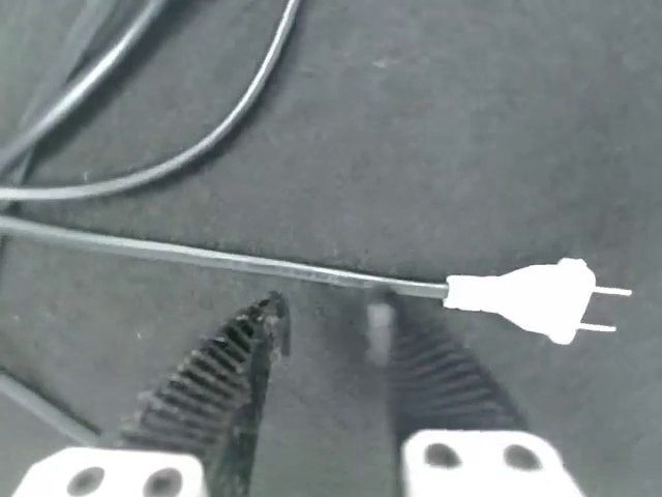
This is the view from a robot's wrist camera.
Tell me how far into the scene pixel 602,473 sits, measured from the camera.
18.9 cm
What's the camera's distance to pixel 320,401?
16.1 cm
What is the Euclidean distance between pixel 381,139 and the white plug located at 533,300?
7.4 cm
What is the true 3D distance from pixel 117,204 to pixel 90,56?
3.7 cm
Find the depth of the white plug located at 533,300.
15.1 cm
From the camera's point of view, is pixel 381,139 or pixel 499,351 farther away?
Pixel 499,351
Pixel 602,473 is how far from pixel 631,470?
1.3 cm
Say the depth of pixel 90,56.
11.1 cm
